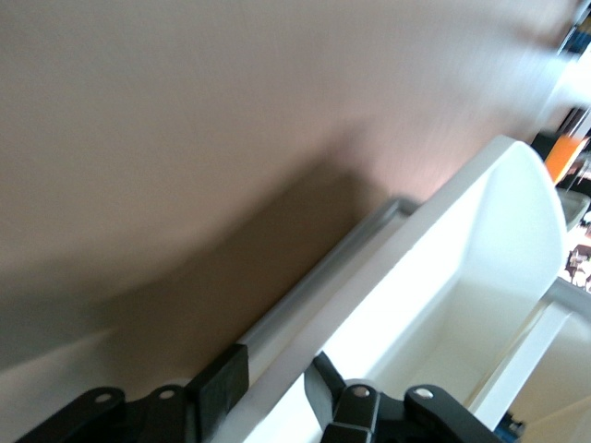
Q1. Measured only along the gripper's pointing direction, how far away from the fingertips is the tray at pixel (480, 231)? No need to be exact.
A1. 0.11 m

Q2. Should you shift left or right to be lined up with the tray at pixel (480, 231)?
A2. right

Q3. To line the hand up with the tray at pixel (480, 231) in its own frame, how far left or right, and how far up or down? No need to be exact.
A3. 0.15 m to the right; 0.05 m up

